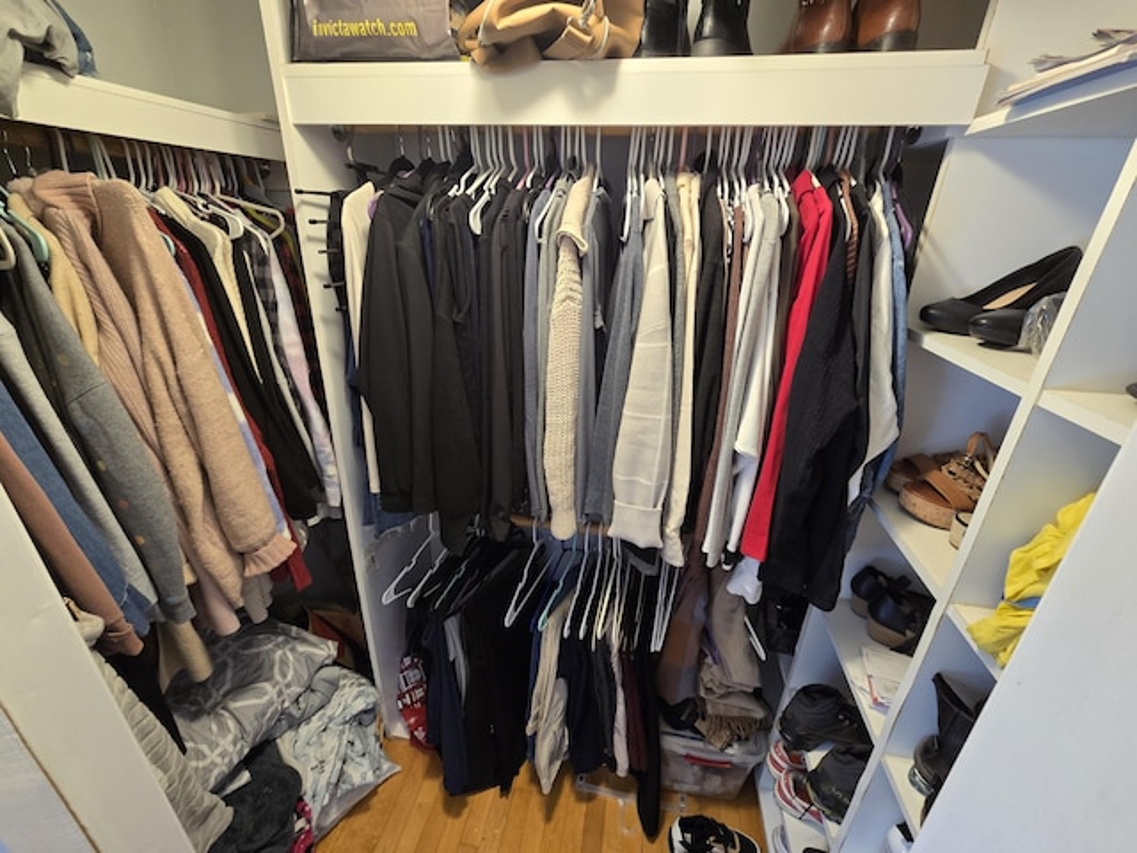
What distance separates the storage bin from the camera?
1.37m.
How distant is the storage bin located at column 707, row 765 from the black high heel shoe located at column 1006, row 292?
1.14m.
How far from the camera would you say the white hanger located at column 576, row 589 is?
1.32m.
how far apart the plastic hanger located at column 526, row 581 and the surface at column 368, row 25
1.11m.
